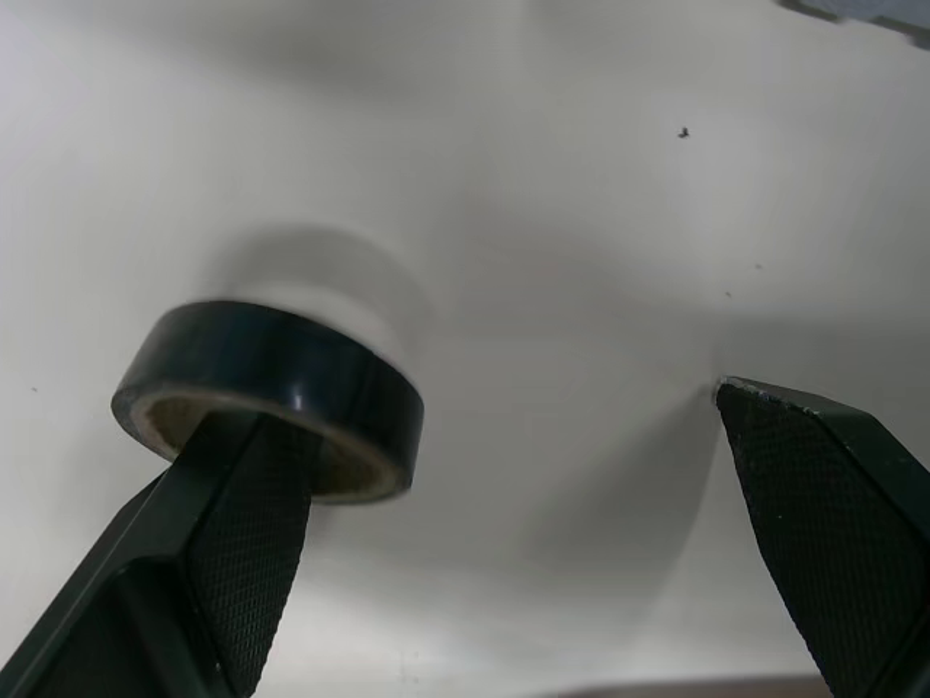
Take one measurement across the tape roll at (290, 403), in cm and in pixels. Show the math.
Real size ≈ 4.1 cm
Endpoints: (132, 359), (419, 439)
Apparent size = √((419 − 132)² + (439 − 359)²) = 298 px
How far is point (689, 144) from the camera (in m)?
0.09
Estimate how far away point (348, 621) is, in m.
0.10
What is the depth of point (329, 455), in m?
0.09
